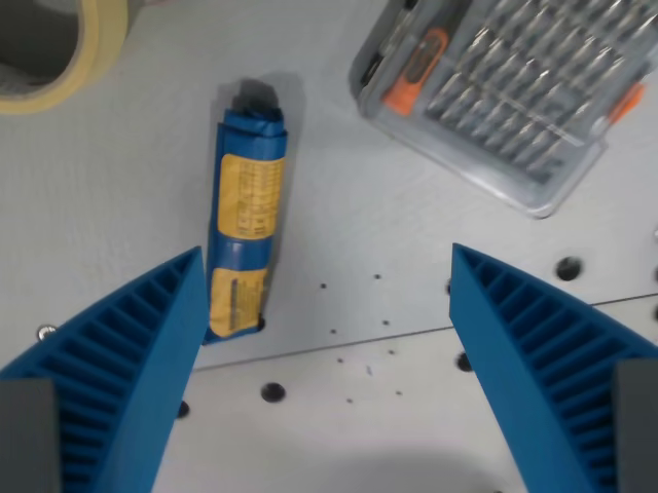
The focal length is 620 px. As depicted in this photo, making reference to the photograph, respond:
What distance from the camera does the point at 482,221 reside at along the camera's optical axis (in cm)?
39.0

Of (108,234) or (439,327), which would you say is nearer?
(108,234)

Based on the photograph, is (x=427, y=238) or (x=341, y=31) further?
(x=427, y=238)

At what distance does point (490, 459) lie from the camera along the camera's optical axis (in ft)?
1.576

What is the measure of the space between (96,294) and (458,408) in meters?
0.266

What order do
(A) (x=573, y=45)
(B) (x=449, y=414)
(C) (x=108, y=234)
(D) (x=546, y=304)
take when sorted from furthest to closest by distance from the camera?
1. (B) (x=449, y=414)
2. (C) (x=108, y=234)
3. (A) (x=573, y=45)
4. (D) (x=546, y=304)

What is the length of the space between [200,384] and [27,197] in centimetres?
16.9

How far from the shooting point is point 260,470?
48.2cm

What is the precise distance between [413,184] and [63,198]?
0.212 metres

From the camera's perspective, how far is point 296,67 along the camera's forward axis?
345 mm

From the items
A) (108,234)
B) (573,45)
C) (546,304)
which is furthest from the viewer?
(108,234)

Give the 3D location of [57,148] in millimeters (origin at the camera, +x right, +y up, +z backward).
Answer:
(-159, 61, -364)

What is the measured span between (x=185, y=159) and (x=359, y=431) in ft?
0.782

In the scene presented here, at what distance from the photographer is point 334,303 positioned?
16.34 inches

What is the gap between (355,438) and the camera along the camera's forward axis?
469 mm

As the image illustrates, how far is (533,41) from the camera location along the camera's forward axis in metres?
0.328

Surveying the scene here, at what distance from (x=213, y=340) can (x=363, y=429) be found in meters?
0.145

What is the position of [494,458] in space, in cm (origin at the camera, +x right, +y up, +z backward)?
(12.4, -15.8, -48.0)

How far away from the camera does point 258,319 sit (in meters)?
0.416

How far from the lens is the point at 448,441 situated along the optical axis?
0.471 m

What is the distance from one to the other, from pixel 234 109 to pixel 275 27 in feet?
0.165

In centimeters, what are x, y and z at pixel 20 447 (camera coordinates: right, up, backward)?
(-4.3, -2.7, -8.7)

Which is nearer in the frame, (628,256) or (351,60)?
(351,60)
